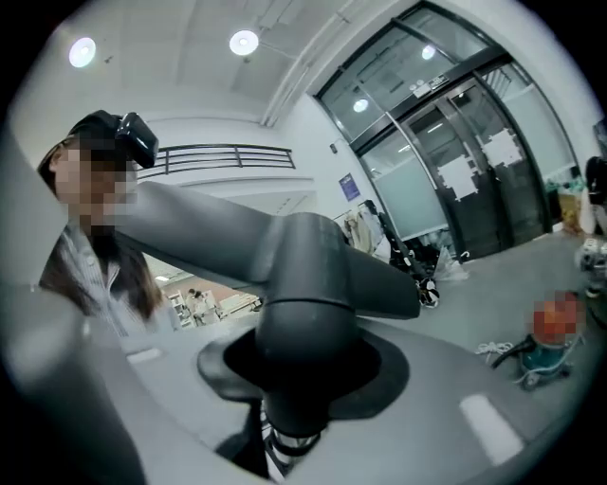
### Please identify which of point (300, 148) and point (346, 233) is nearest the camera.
point (346, 233)

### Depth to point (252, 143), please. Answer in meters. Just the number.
2.81

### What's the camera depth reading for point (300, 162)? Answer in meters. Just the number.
3.23

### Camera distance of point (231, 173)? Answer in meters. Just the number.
2.05

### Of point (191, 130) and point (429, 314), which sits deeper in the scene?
point (191, 130)

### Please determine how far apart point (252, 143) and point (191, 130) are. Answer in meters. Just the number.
1.39

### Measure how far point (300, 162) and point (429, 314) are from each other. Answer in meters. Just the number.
3.73

